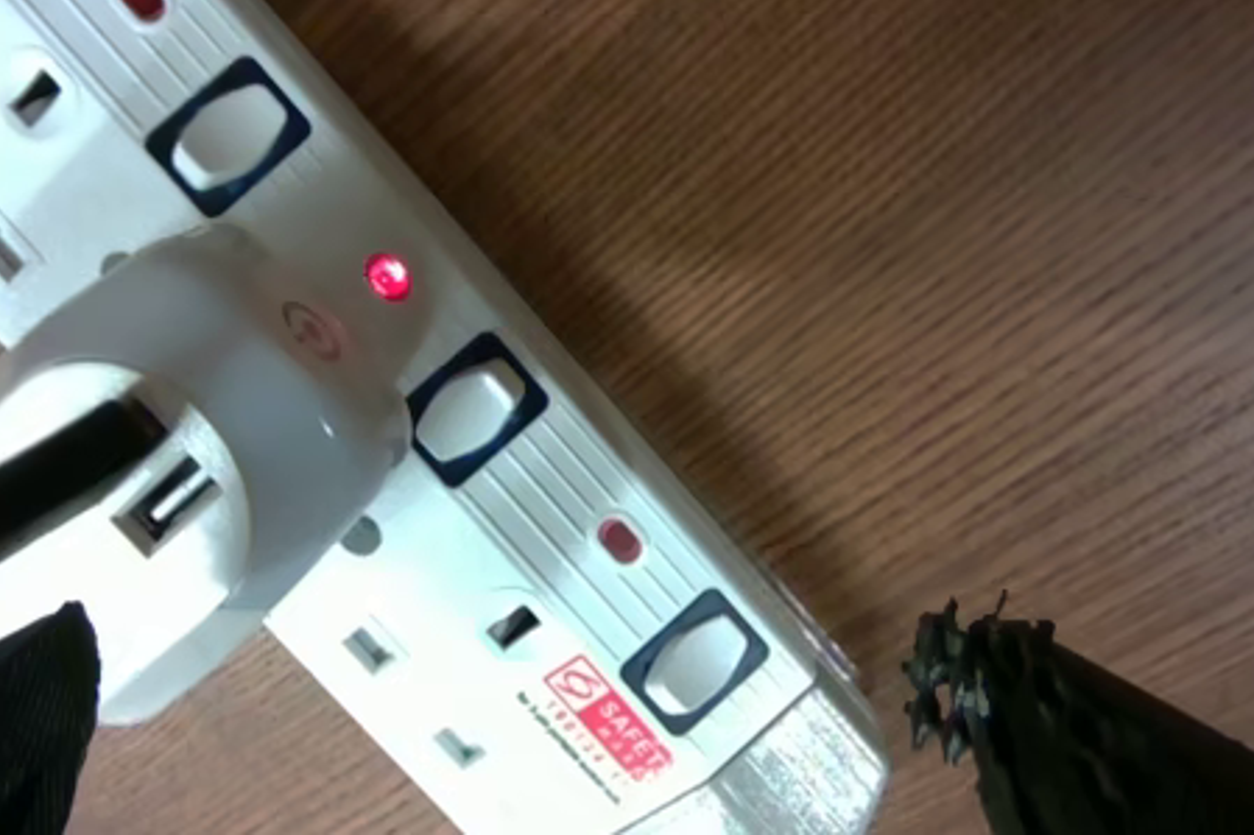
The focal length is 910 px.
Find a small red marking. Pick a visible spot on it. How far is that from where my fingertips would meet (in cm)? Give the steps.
Where the fingertips would meet: pixel (531, 662), depth: about 9.5 cm
Small red marking: pixel (613, 721), depth: about 14.5 cm
Ahead = object depth - fingertip depth = 14.5 - 9.5 = 5.0 cm
Right of the fingertips: about 1.3 cm
Down from the fingertips: about 2.8 cm
Distance = sqrt(ahead^2 + right^2 + down^2) = sqrt(5.0^2 + 1.3^2 + 2.8^2) = 5.9 cm
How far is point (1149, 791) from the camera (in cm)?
6.8
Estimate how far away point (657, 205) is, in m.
0.148
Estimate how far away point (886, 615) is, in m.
0.160
